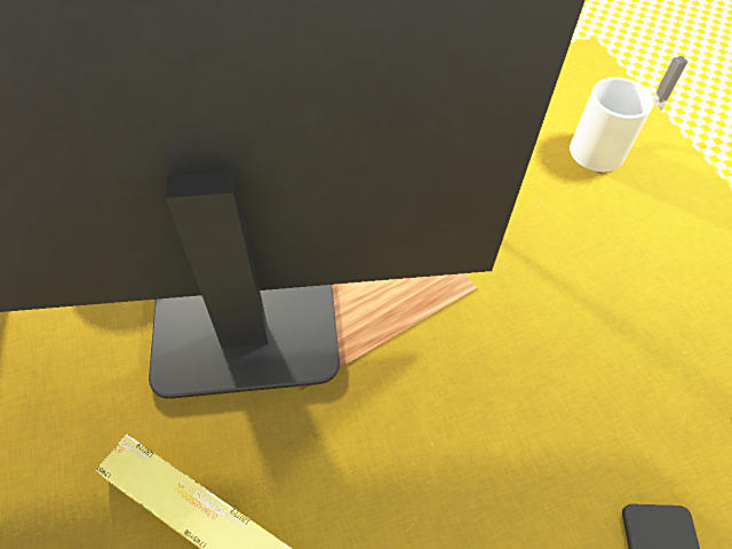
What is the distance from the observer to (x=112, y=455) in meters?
0.63

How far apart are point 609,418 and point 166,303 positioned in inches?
21.34

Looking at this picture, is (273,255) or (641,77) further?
(641,77)

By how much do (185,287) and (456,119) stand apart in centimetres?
34.2

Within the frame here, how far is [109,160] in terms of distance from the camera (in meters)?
0.50

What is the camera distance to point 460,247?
2.175 ft

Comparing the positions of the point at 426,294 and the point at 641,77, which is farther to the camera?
the point at 641,77

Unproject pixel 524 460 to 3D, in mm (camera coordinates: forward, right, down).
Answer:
(679, 173, 203)

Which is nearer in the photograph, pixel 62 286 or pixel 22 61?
pixel 22 61

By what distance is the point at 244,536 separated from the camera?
0.59 m

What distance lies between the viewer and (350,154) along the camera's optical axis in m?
0.53

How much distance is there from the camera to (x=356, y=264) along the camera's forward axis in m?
0.67

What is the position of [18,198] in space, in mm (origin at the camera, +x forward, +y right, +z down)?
(527, -295, -65)

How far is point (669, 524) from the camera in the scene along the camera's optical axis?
0.64 m

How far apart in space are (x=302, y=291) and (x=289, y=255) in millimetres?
145

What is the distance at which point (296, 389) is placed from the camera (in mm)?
718

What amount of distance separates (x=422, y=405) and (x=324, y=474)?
0.14 metres
